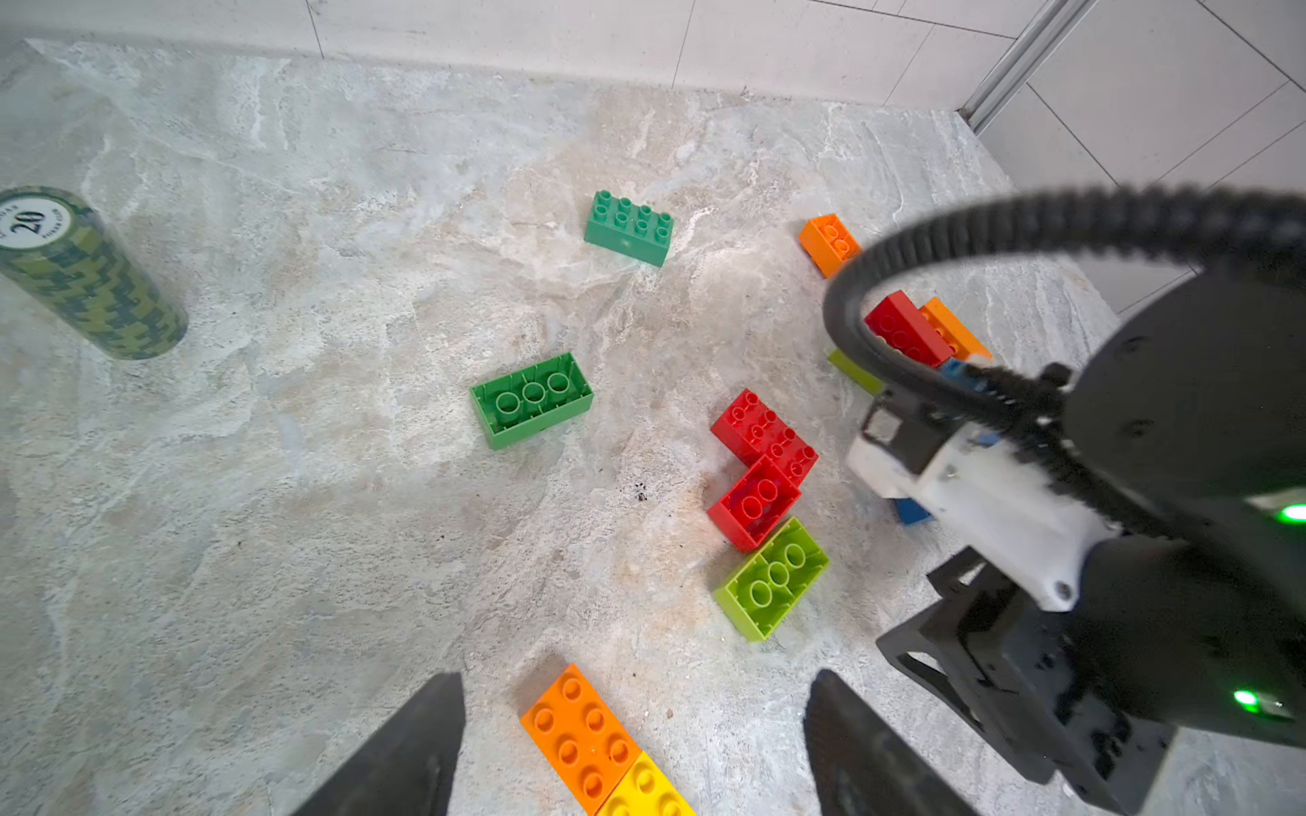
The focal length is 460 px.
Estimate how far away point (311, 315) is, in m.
0.269
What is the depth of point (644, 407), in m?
0.298
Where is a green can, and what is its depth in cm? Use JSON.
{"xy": [124, 318], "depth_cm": 21.6}
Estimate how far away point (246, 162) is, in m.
0.303
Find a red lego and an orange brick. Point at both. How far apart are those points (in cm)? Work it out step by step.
Red lego: pixel (759, 500), depth ≈ 26.8 cm
Orange brick: pixel (587, 746), depth ≈ 20.0 cm
Offset across the image ≈ 13.0 cm
Depth offset = 26.8 - 20.0 = 6.8 cm
Straight-line distance = √(offset across the image² + depth offset²) = √(13.0² + 6.8²) = 14.7 cm
